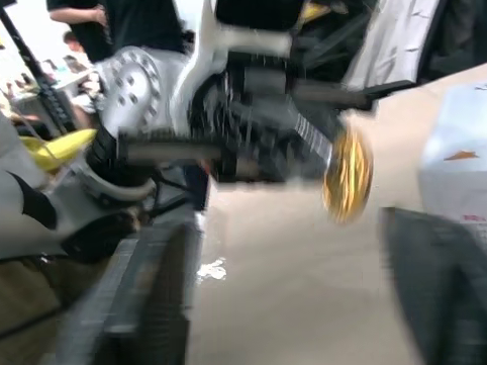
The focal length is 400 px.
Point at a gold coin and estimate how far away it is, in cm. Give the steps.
Pixel: (349, 176)
Opposite edges: (326, 173), (371, 182)
Size in the image = √((371 − 326)² + (182 − 173)²) = 46 px
True size ≈ 1.2 cm
Distance = focal length × true size / size in the image = 400 × 1.2 / 46 = 10.4 cm
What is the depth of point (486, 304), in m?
0.06
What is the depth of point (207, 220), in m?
0.53
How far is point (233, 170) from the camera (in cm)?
17.5
